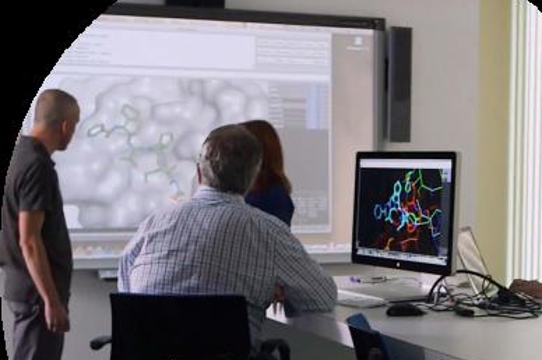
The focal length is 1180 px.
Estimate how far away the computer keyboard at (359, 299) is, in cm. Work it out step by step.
Edges: (337, 293), (387, 303)
Physical size ≈ 16.5 cm
Size in the image = √((387 − 337)² + (303 − 293)²) = 51 px
Depth = focal length × physical size / size in the image = 1180 × 16.5 / 51 = 381.8 cm
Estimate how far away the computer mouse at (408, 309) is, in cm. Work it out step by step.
Edges: (385, 311), (425, 311)
Physical size ≈ 11.9 cm
Size in the image = 425 − 385 = 40 px
Depth = focal length × physical size / size in the image = 1180 × 11.9 / 40 = 351.1 cm
